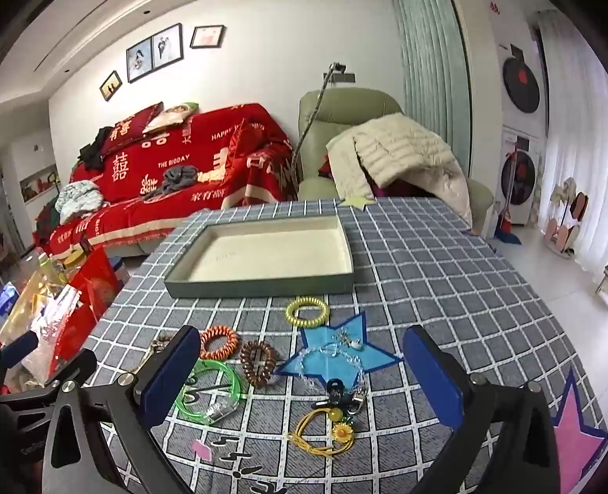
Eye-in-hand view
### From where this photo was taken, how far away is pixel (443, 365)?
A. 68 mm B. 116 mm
A.

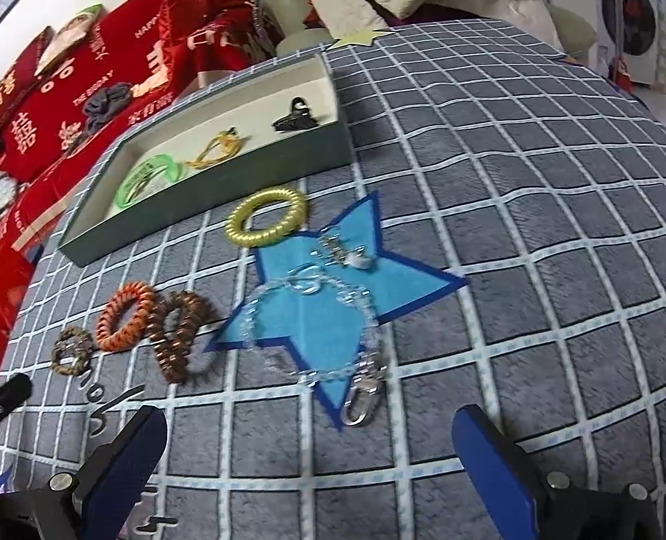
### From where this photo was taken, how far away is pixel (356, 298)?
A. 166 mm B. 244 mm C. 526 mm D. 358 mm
A.

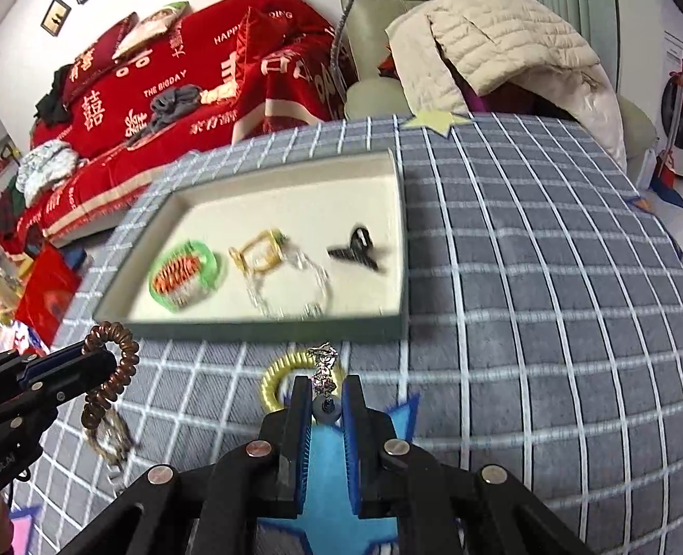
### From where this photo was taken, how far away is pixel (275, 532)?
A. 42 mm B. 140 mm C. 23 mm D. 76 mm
B.

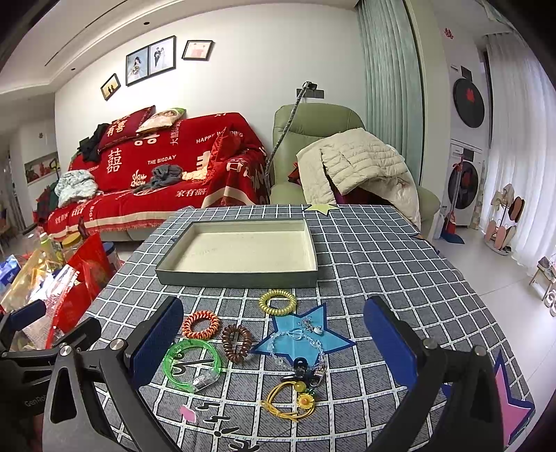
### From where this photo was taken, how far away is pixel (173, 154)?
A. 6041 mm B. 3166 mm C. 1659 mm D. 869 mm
C.

